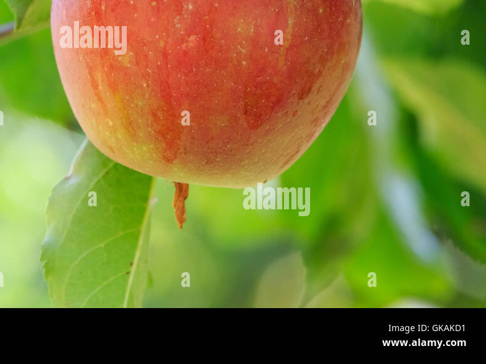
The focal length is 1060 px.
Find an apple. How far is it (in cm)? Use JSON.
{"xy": [204, 43], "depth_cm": 23.8}
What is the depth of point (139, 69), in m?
0.243
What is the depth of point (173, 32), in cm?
23.9
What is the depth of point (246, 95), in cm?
24.1
